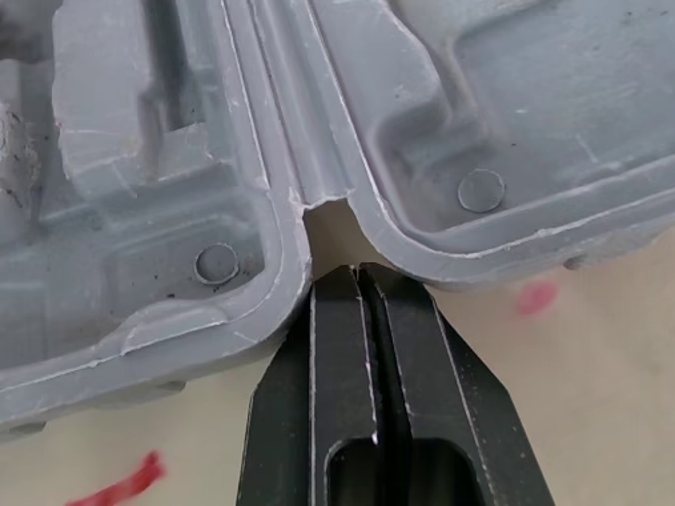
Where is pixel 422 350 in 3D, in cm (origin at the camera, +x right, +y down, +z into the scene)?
(1.1, 1.3, 6.9)

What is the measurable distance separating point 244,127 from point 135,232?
3.4cm

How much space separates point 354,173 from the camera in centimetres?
8.3

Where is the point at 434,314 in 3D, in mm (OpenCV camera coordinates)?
(14, 9, 77)

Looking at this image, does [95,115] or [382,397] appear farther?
[95,115]

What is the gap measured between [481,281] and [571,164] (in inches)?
1.32

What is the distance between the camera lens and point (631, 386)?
0.108 metres

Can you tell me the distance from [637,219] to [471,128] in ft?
0.111

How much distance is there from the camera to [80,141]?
9.7 centimetres

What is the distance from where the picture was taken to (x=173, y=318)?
7.4 centimetres

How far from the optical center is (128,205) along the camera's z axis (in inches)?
3.96

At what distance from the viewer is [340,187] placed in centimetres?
8.3

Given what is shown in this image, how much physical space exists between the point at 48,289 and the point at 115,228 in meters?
0.018

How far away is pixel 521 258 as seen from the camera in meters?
0.077

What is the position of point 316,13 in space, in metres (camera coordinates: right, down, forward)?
(-0.004, -0.045, 0.098)

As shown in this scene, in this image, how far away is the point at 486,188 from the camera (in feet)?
0.310

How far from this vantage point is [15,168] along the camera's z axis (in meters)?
0.102

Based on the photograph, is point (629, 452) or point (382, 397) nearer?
point (382, 397)

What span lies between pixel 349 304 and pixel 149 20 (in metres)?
0.078

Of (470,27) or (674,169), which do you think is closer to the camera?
(674,169)

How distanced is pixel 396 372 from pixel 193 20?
0.081 meters
